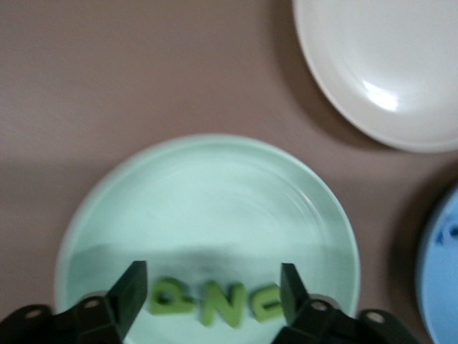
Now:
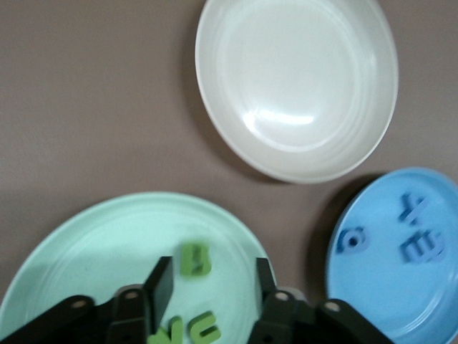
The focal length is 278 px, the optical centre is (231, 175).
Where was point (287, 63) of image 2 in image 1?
[400, 1]
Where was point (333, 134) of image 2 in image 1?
[449, 95]
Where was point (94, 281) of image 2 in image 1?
[156, 228]
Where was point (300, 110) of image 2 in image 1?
[408, 62]
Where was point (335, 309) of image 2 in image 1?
on the gripper
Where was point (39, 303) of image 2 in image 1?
[100, 241]
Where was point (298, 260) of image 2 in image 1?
[383, 243]
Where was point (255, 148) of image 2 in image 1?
[351, 101]
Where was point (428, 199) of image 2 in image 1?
out of view
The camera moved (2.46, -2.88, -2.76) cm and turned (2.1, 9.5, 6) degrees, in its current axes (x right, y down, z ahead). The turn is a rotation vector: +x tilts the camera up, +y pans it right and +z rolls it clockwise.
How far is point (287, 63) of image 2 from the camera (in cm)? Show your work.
In image 1: (400, 1)
Lens distortion: small
With the camera's turn undone = (400, 1) rotated by (-2.1, -9.5, -6) degrees = (323, 14)
Disparity in y = 14 - 63 = -49 px
Pixels from centre = 14 - 175 = -161 px
Depth = (focal length · move down - pixels from centre · move ahead) / disparity = (278 · (-2.88) - (-161) · (-2.76)) / (-49) = (-800.64 - 444.36) / (-49) = -1245 / (-49) = 25.4 cm
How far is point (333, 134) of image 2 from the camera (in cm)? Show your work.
In image 1: (449, 95)
Lens distortion: small
With the camera's turn undone = (449, 95) rotated by (-2.1, -9.5, -6) degrees = (373, 96)
Disparity in x = 373 - 333 = 40 px
Pixels from centre = 373 - 231 = 142 px
Depth = (focal length · move right - pixels from centre · move ahead) / disparity = (278 · 2.46 - 142 · (-2.76)) / 40 = (683.88 - (-391.92)) / 40 = 1075.8 / 40 = 26.9 cm
